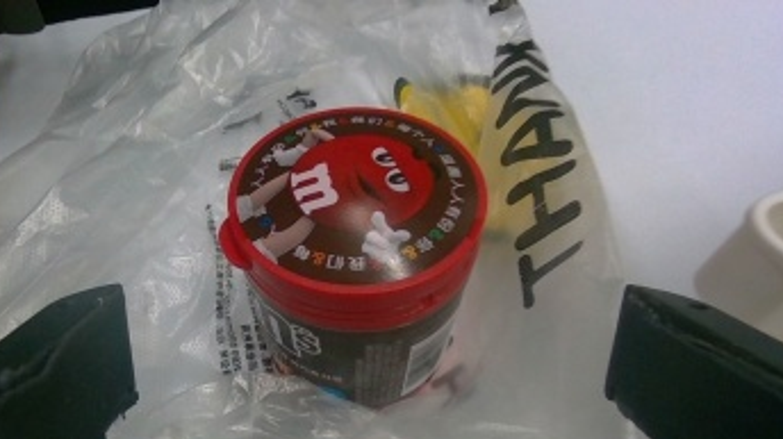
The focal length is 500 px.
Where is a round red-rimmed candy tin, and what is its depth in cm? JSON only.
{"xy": [351, 230], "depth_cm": 11.1}
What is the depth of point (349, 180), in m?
0.120
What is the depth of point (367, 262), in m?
0.108
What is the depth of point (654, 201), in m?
0.213
